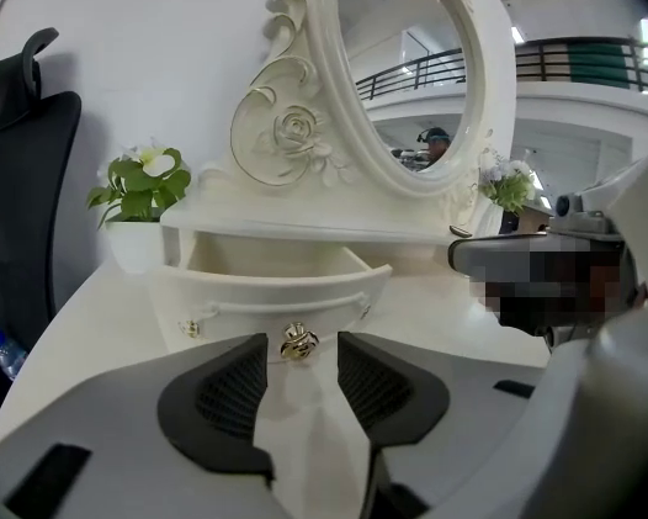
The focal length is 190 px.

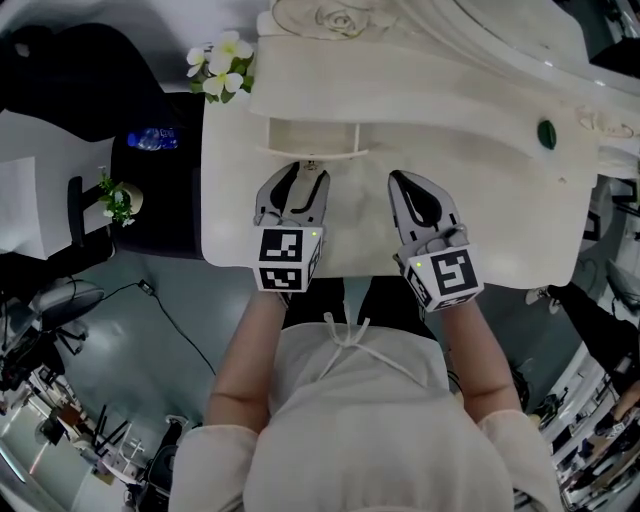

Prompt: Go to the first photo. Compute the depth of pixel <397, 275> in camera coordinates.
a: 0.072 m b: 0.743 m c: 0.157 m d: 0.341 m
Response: d: 0.341 m

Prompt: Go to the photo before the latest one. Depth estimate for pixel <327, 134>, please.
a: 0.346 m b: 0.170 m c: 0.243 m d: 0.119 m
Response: c: 0.243 m

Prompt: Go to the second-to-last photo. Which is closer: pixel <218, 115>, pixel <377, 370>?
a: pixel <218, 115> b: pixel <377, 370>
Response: b: pixel <377, 370>

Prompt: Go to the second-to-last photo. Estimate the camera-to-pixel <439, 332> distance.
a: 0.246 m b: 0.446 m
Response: a: 0.246 m

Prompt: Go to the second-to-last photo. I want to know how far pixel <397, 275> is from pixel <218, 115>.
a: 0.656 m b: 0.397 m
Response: b: 0.397 m

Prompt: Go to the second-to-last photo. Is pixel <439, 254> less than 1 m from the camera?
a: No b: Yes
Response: b: Yes

